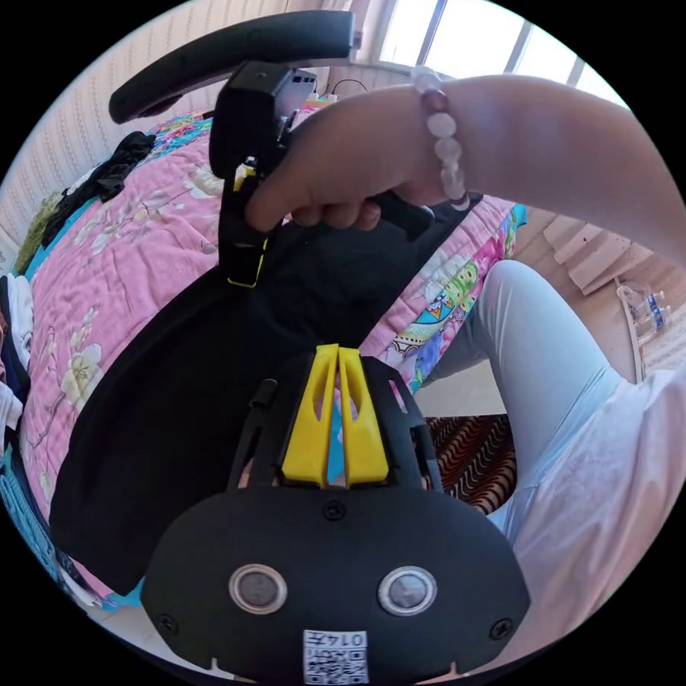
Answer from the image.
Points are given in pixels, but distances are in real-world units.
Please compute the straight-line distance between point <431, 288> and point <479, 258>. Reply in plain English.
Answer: Point <431, 288> and point <479, 258> sit about 19.5 cm from each other.
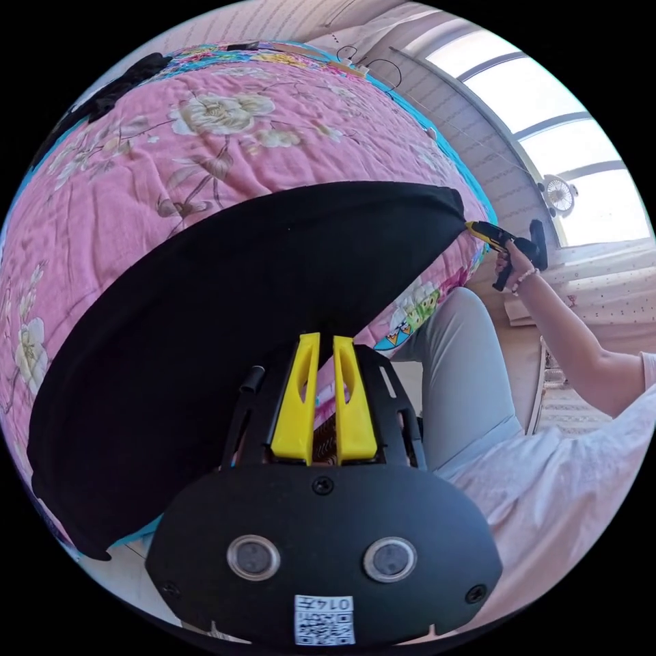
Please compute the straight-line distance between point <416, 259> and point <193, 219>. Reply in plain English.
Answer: Point <416, 259> and point <193, 219> sit about 30.3 cm from each other.
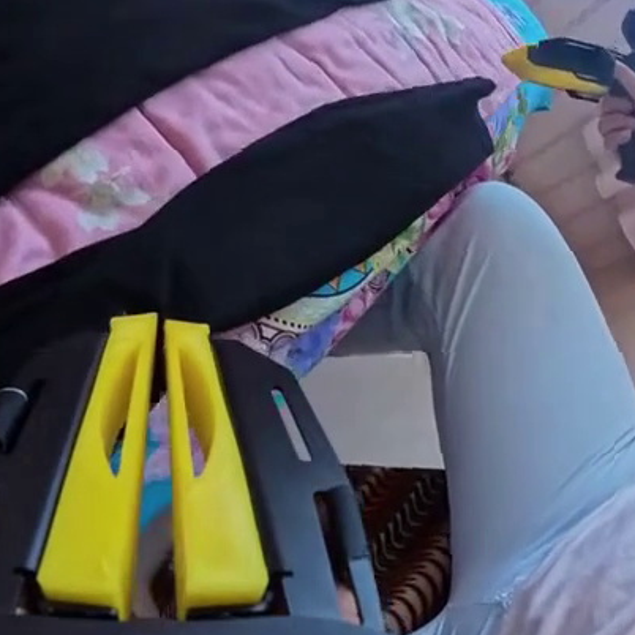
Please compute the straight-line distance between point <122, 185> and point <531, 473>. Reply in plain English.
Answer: Point <122, 185> and point <531, 473> sit about 40.1 cm from each other.
